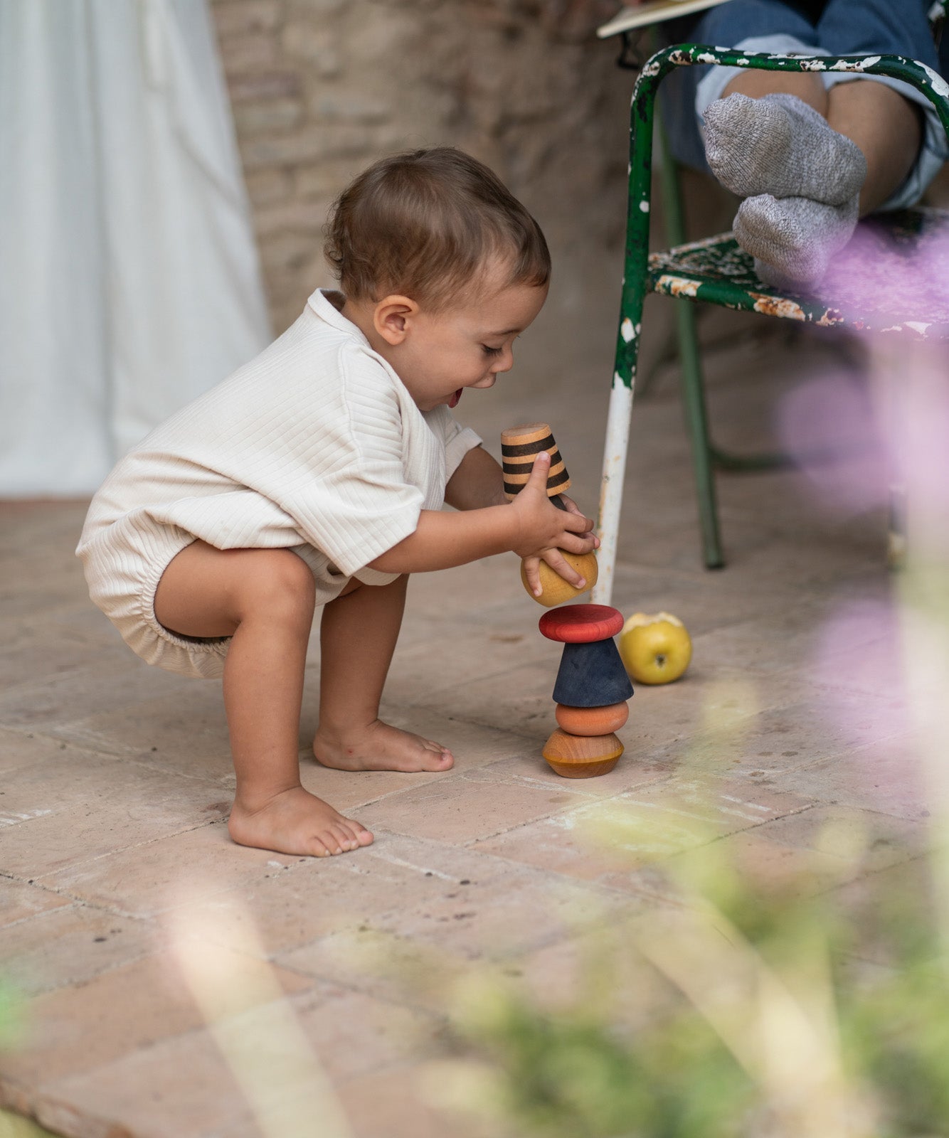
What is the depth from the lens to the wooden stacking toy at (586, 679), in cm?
280.0
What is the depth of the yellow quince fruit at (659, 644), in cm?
302.6
